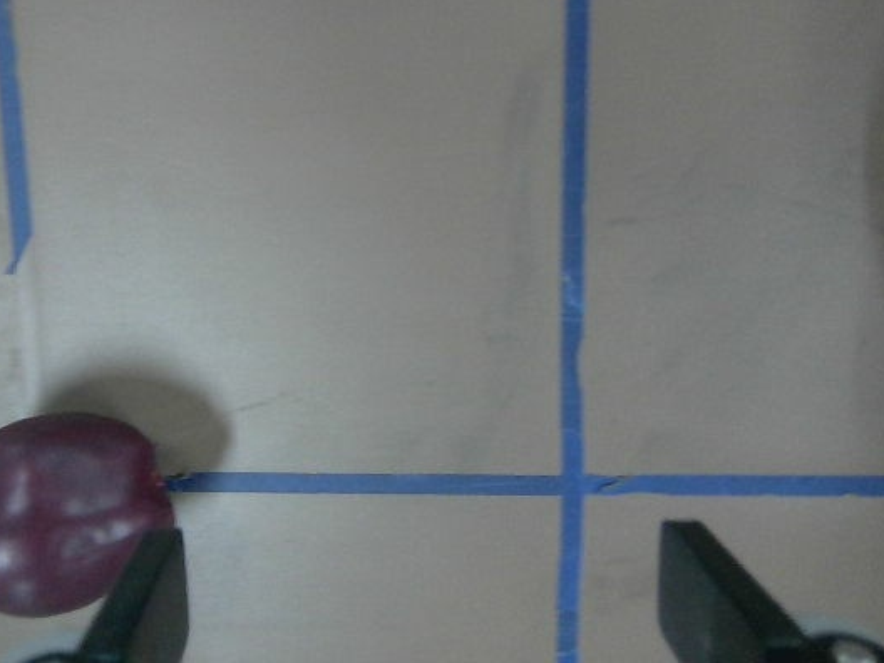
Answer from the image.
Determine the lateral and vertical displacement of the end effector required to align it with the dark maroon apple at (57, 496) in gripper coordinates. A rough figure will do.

13 cm to the left and 5 cm down

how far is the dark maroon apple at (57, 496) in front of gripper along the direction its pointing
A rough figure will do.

14 cm

